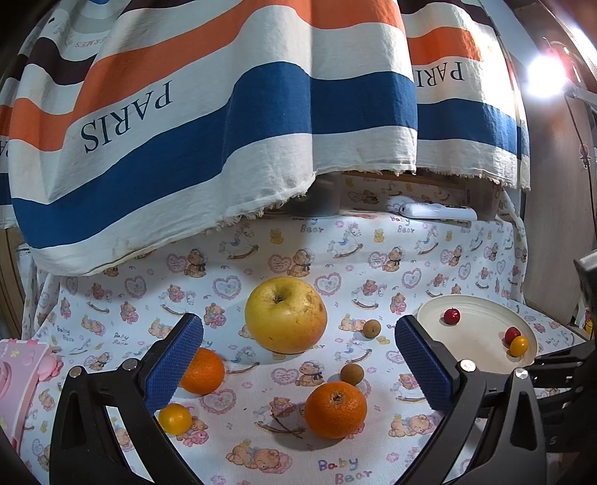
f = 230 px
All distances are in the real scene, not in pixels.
Length of the straight line joining point x=174, y=322 and point x=294, y=376?
=> Just about 17.4 cm.
Work out how far point x=121, y=335 is from the camera's viewpoint.
=> It's about 23.8 cm away.
Which lies at a shorter distance from the camera: point x=132, y=145 or point x=174, y=322?
=> Point x=132, y=145, it seems.
What's the camera-distance offset of point x=387, y=332 beyond point x=294, y=376?
=> Looks like 6.6 cm.
Tell me the distance between point x=121, y=335 and point x=146, y=255.
=> I get 13.1 cm.
Please tell me the depth of point x=253, y=71 as seen from the camera.
=> Roughly 13.8 cm from the viewpoint.
